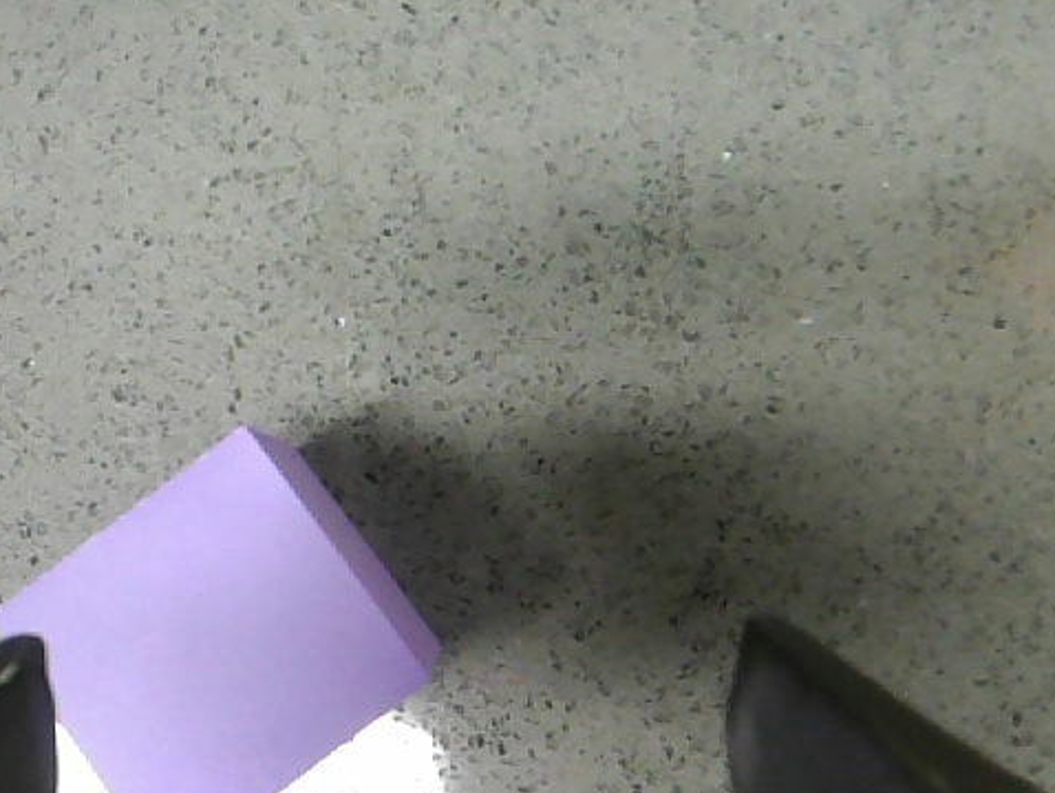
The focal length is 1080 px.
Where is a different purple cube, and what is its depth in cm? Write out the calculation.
Location: (215, 641)
Opposite edges: (120, 517), (311, 770)
Apparent size = sqrt((311 - 120)**2 + (770 - 517)**2) = 317 px
Real size ~ 5.8 cm
Distance from the camera = focal length * real size / apparent size = 1080 * 5.8 / 317 = 19.8 cm
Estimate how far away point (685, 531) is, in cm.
25.5
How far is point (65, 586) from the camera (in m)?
0.203
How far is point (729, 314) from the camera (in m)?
0.260
